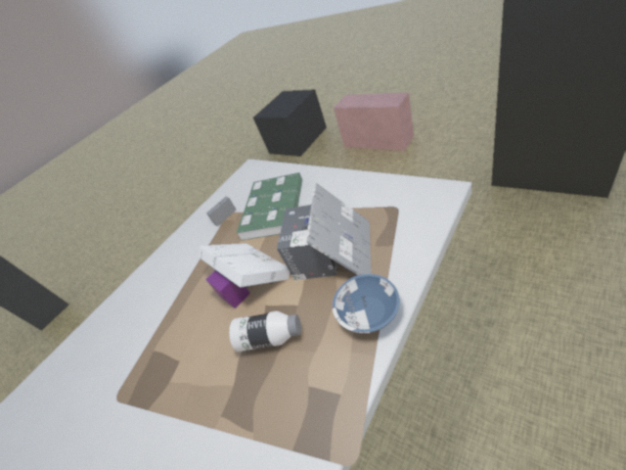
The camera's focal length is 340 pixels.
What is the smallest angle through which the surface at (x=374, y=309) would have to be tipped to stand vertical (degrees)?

90 deg

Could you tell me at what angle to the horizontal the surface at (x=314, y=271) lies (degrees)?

90 deg

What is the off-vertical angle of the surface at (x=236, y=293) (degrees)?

0 deg

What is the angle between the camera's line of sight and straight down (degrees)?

48 deg

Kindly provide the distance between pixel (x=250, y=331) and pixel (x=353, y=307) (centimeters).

16.0 centimetres

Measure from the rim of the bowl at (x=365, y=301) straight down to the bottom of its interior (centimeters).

2.6 centimetres

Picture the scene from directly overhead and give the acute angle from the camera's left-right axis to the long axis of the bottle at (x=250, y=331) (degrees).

0 deg

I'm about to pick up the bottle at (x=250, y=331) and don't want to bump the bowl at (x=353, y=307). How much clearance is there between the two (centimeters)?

5.5 centimetres

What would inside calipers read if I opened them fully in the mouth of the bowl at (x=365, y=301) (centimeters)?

9.1 centimetres

